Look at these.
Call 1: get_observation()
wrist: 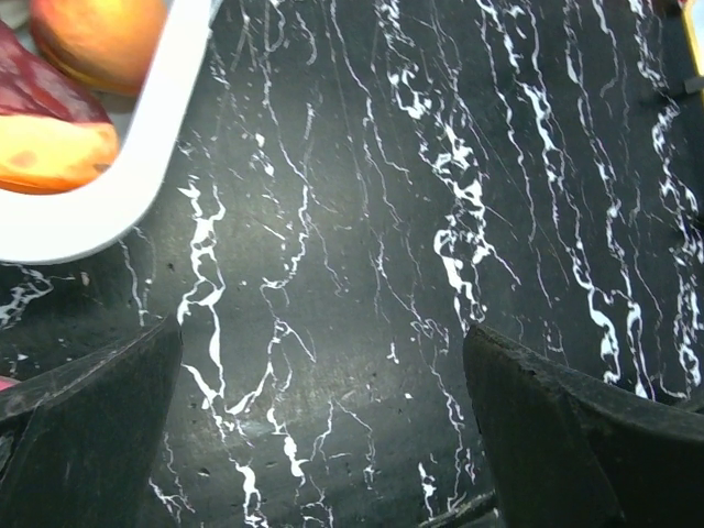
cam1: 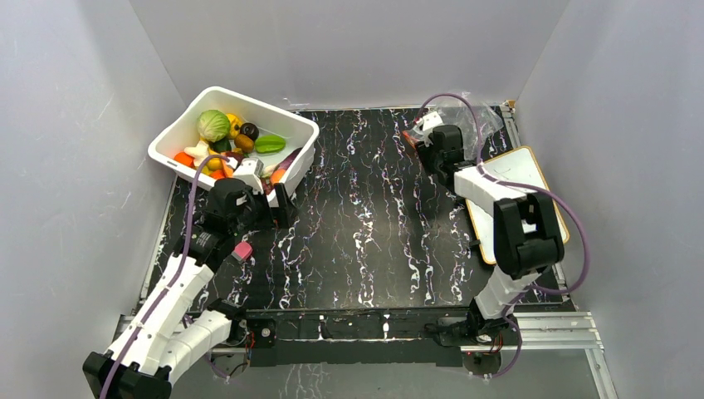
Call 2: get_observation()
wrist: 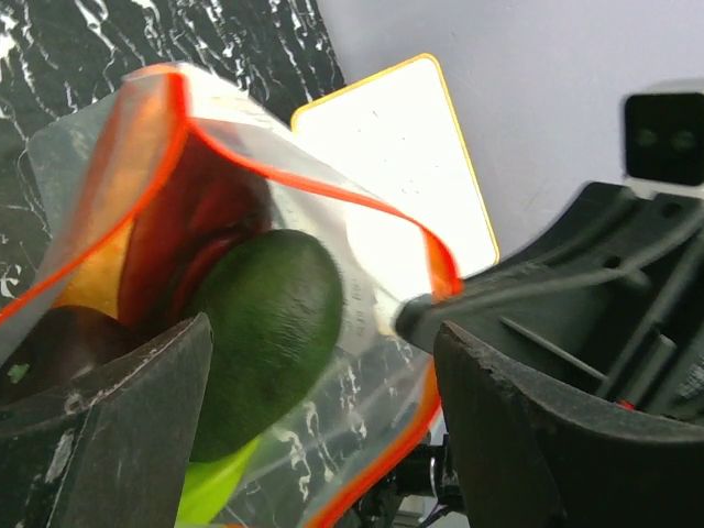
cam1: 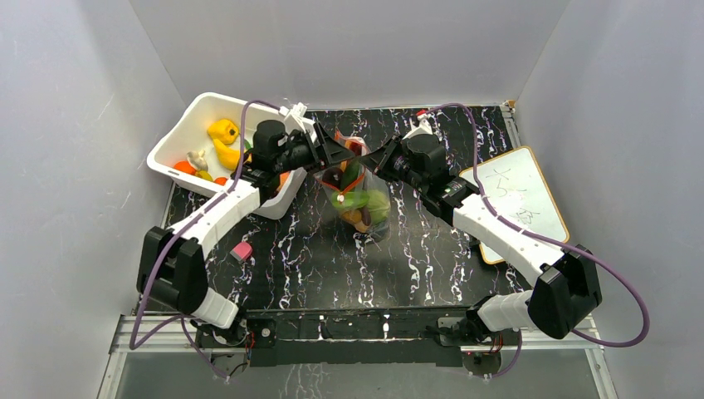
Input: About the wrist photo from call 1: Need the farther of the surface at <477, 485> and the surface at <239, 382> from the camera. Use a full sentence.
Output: For the surface at <477, 485> versus the surface at <239, 382>, the deeper object is the surface at <477, 485>.
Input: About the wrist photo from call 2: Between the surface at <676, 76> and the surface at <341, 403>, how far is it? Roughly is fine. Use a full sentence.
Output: Measured point to point, the surface at <341, 403> and the surface at <676, 76> are 596 mm apart.
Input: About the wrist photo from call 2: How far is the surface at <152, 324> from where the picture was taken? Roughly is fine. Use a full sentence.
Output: In camera coordinates, the surface at <152, 324> has a depth of 184 mm.
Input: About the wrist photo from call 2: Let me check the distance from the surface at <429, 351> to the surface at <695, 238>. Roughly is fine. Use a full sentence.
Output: A straight line from the surface at <429, 351> to the surface at <695, 238> would be 109 mm long.
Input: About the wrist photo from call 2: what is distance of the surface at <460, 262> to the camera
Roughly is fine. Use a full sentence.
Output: Looking through the camera, the surface at <460, 262> is about 639 mm away.
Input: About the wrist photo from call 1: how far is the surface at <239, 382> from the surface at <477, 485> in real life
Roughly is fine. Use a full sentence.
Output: Going straight from the surface at <477, 485> to the surface at <239, 382> covers 211 mm.
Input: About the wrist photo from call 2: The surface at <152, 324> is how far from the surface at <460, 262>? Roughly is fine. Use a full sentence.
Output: The surface at <460, 262> and the surface at <152, 324> sit about 507 mm from each other.
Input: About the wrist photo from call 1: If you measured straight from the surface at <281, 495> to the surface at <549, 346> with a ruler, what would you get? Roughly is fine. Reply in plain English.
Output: Straight-line distance, the surface at <281, 495> to the surface at <549, 346>: 257 mm.
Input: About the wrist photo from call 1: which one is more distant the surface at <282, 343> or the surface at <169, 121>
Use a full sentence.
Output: Of the surface at <282, 343> and the surface at <169, 121>, the one with the larger depth is the surface at <282, 343>.
